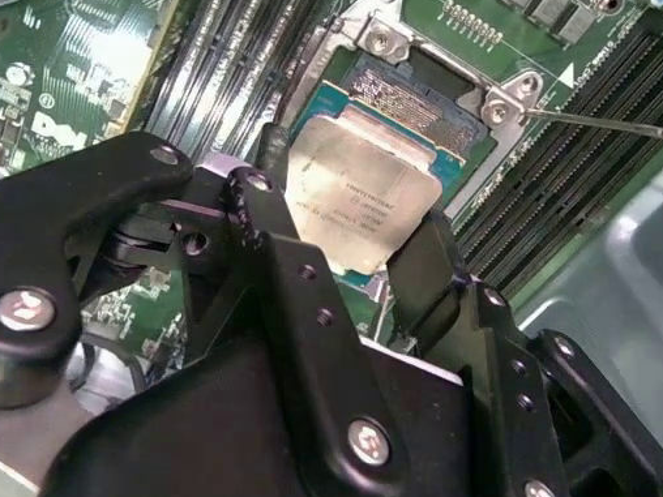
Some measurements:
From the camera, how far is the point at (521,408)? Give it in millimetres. It's about 88 mm away.
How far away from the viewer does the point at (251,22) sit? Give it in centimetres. It's about 15.8 cm away.
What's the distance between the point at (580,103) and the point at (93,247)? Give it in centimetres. I get 15.9 cm.
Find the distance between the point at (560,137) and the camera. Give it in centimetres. Depth: 18.1 cm.
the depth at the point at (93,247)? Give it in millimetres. 89 mm, roughly.
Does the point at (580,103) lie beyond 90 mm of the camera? Yep
